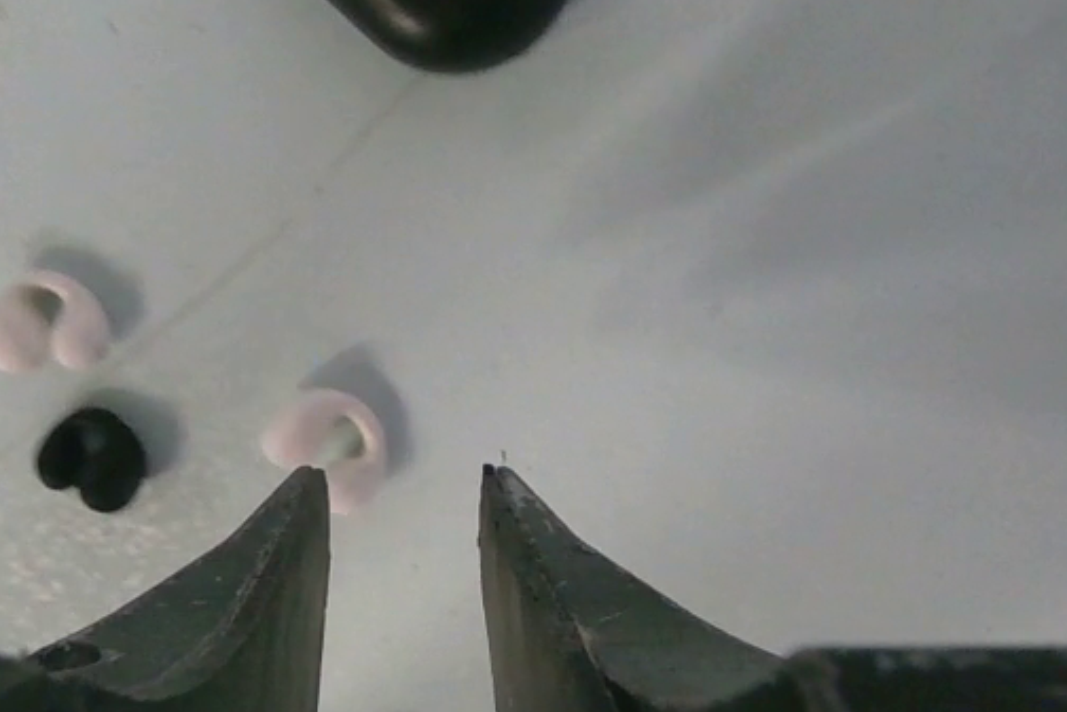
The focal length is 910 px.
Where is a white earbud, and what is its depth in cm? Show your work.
Location: (45, 323)
Edges: (41, 269), (47, 358)
Span in pixels = sqrt((47 - 41)**2 + (358 - 269)**2) = 89 px
Real span ~ 2.0 cm
Distance from the camera = focal length * real span / span in pixels = 910 * 2.0 / 89 = 20.4 cm
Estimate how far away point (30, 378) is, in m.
0.216
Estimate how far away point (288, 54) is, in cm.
17.0
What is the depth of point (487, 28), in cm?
13.9
